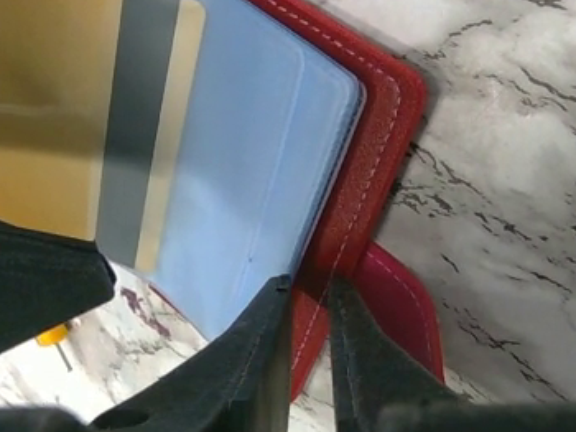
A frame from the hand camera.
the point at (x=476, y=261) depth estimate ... 12.8 cm.
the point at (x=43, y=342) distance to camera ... 25.6 cm.
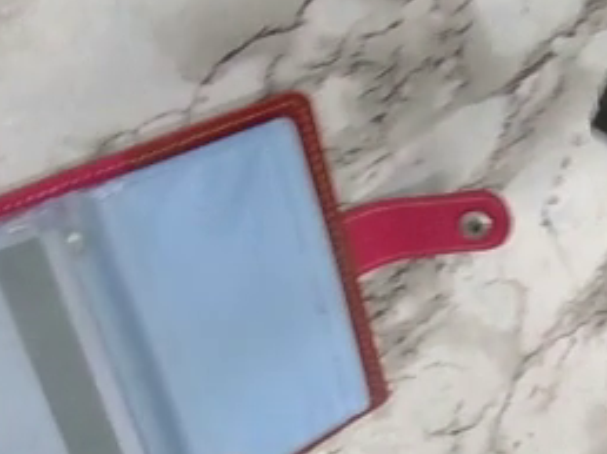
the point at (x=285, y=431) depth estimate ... 27.5 cm.
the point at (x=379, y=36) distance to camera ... 29.9 cm.
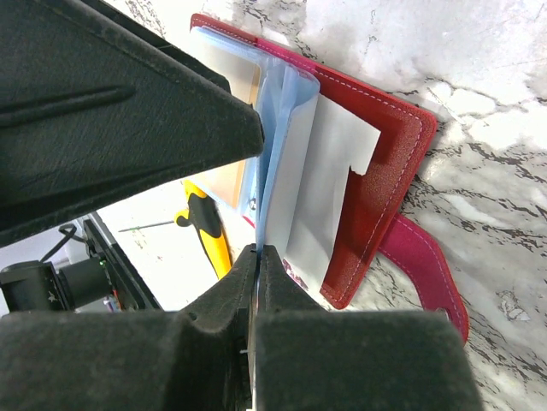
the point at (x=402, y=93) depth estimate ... 12.5 cm.
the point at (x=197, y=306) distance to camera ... 8.0 cm.
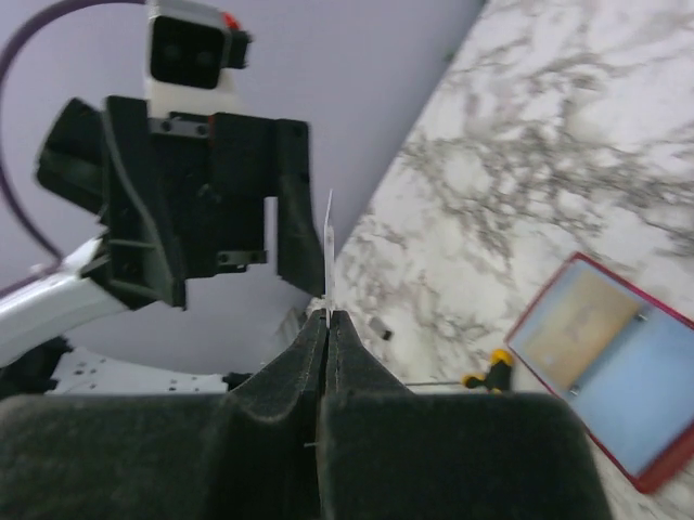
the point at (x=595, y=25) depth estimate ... 45.6 cm.
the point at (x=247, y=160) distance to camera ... 26.6 cm.
